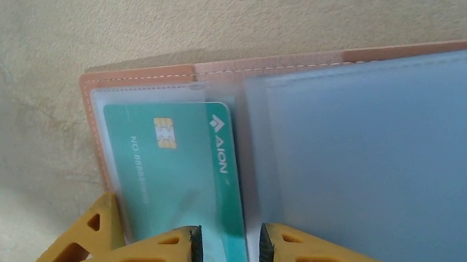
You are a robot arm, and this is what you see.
Query: Suppose a robot drags the holder near 140,73 a little to the right. Relative to the image, is that toward the centre or away from the centre?
a. away from the centre
b. toward the centre
Result: b
Query: Was the camera aimed too far right to have the holder near 140,73 centred?
a. no
b. yes
Result: b
